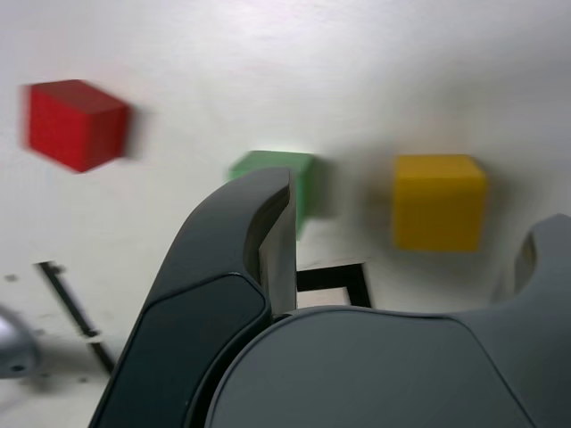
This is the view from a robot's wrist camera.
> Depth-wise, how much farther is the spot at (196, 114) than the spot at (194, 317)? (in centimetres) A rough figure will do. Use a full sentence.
In this image, the spot at (196, 114) is behind the spot at (194, 317) by roughly 14 centimetres.
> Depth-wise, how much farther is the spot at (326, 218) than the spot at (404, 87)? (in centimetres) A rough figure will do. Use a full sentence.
In this image, the spot at (326, 218) is behind the spot at (404, 87) by roughly 4 centimetres.
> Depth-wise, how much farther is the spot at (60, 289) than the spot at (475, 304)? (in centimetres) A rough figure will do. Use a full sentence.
In this image, the spot at (60, 289) is behind the spot at (475, 304) by roughly 8 centimetres.
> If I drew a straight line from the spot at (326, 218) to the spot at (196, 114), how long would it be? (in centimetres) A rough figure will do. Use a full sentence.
The straight-line distance between the spot at (326, 218) and the spot at (196, 114) is 10 centimetres.
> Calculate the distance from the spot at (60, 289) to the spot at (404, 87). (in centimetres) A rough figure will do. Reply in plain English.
Straight-line distance, the spot at (60, 289) to the spot at (404, 87): 32 centimetres.
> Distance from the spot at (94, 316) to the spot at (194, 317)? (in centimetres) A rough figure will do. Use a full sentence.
The distance from the spot at (194, 317) to the spot at (94, 316) is 30 centimetres.
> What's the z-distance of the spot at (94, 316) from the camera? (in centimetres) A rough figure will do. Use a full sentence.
The distance between the lens and the spot at (94, 316) is 32 centimetres.
